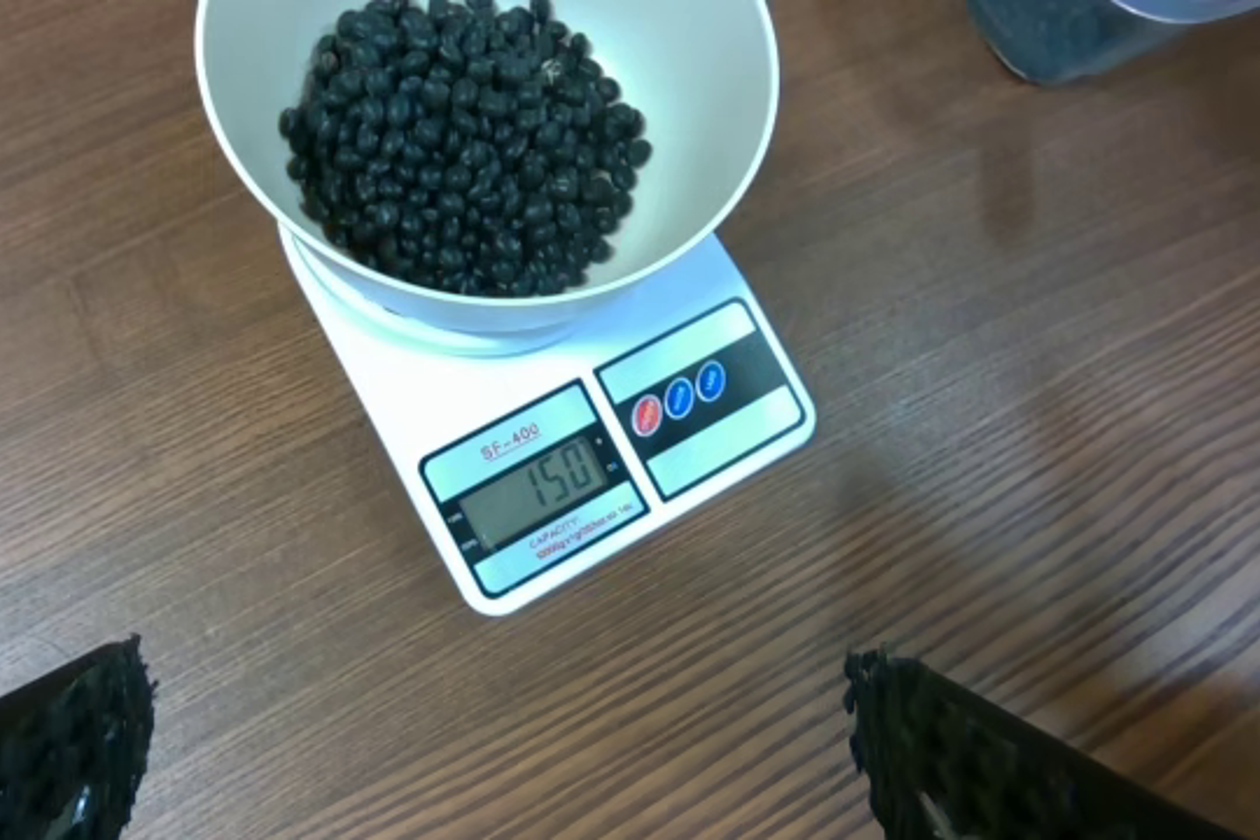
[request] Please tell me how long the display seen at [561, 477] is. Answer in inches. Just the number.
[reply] 2.0
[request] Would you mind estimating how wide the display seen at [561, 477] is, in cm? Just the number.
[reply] 2.0
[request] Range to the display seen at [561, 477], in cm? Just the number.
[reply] 27.4
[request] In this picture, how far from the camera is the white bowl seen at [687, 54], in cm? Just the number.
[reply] 26.3
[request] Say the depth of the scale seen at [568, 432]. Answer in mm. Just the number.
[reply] 276
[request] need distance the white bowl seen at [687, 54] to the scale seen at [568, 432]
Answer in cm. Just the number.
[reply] 13.9
